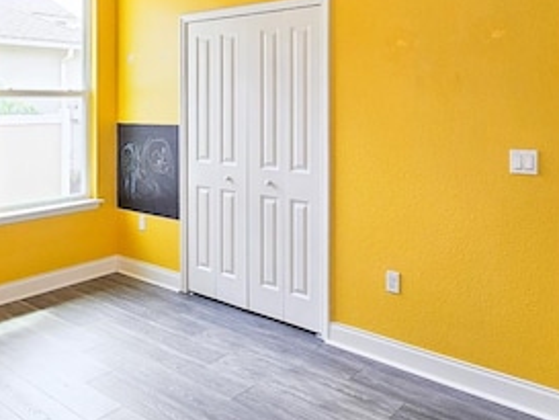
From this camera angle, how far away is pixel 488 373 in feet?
9.71

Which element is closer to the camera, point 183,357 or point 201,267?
point 183,357

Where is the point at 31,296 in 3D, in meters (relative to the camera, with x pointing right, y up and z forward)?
(-1.92, -0.64, 4.04)

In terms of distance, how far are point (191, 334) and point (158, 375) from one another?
1.77ft

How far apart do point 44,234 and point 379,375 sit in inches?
106

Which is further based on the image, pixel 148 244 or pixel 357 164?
pixel 148 244

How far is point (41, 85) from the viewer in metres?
4.04

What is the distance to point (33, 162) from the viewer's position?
4.09 m

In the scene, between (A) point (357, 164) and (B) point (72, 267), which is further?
(B) point (72, 267)

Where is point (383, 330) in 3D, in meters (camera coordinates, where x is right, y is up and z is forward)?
(0.57, -0.67, 3.30)

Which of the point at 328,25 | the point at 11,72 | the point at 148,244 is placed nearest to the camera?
the point at 328,25

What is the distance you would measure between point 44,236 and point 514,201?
331cm

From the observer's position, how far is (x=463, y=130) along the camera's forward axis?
286 centimetres

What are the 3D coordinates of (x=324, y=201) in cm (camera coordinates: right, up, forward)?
(25, 8, 339)

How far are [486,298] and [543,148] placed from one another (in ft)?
2.63

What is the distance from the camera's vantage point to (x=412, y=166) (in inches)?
121

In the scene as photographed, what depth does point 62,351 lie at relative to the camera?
320 centimetres

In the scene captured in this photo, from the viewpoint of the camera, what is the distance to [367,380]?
3.09 meters

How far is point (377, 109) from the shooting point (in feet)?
10.3

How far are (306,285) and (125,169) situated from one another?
1981mm

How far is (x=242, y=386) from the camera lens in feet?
9.66

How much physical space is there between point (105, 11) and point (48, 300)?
240 cm

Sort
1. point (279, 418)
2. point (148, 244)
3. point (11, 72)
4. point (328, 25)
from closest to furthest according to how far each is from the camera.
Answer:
point (279, 418) < point (328, 25) < point (11, 72) < point (148, 244)
